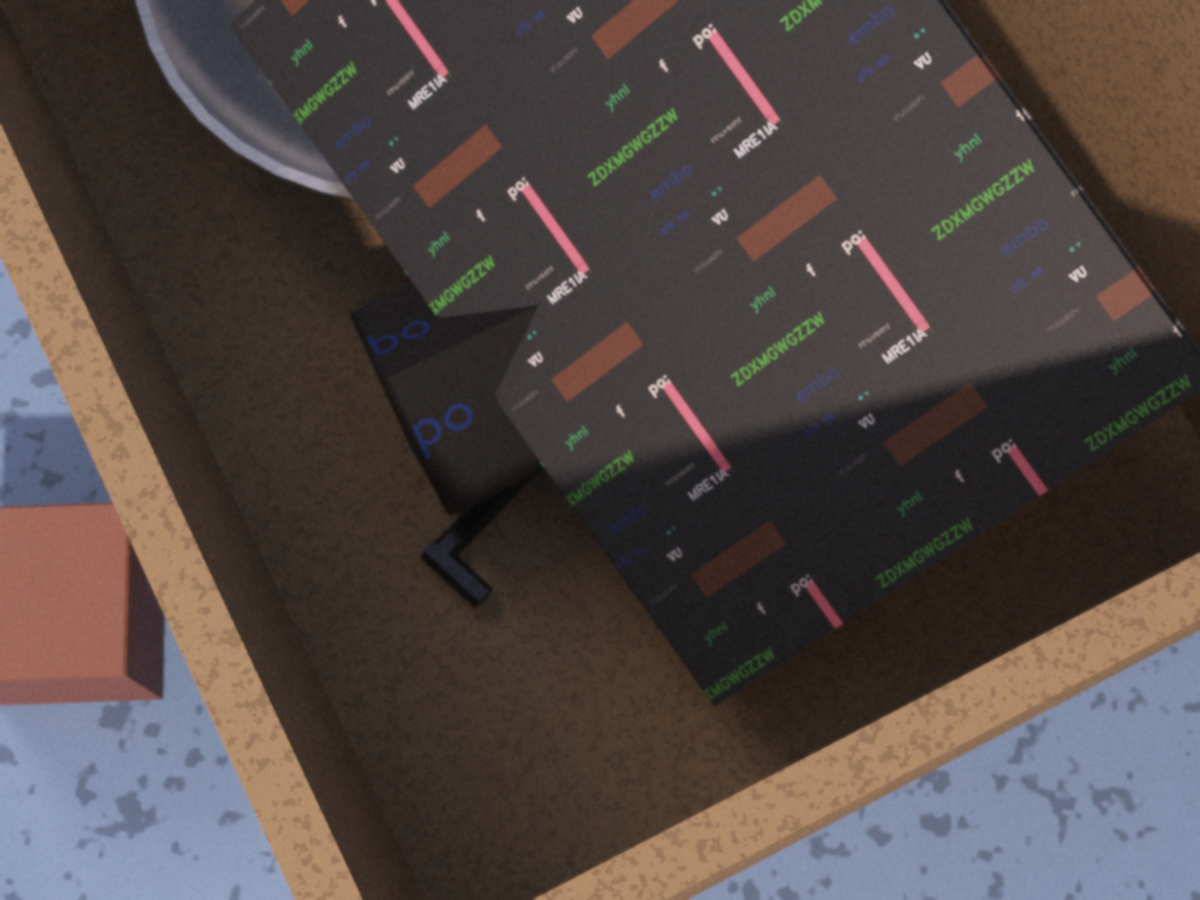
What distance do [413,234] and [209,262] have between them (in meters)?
0.084

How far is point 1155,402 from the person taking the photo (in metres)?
0.433

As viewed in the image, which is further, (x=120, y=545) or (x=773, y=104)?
(x=120, y=545)

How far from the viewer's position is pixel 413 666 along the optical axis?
1.678 ft

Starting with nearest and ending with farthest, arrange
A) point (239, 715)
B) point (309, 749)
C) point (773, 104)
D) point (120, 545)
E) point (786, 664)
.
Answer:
point (239, 715) < point (309, 749) < point (773, 104) < point (120, 545) < point (786, 664)

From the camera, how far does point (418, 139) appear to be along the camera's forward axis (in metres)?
0.478

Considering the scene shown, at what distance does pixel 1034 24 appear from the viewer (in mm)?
506

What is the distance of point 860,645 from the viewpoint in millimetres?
514

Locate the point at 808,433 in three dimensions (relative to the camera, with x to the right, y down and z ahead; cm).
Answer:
(4.9, -0.4, 46.0)

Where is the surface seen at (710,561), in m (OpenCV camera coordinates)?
(0.027, 0.027, 0.474)

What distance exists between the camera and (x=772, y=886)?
19.70 inches

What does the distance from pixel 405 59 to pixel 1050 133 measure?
0.177 meters

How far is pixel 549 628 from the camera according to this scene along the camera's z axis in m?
0.514

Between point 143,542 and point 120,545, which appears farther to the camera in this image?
point 120,545

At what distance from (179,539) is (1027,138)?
8.13 inches

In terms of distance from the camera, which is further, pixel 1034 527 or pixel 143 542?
pixel 1034 527

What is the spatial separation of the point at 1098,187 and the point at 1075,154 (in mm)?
11

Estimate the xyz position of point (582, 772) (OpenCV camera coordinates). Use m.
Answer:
(-0.005, 0.083, 0.505)

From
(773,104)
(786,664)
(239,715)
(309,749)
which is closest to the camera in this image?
(239,715)

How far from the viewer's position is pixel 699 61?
1.483 ft

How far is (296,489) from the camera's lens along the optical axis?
524 millimetres

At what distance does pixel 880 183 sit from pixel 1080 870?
188 mm

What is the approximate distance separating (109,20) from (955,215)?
10.26 inches
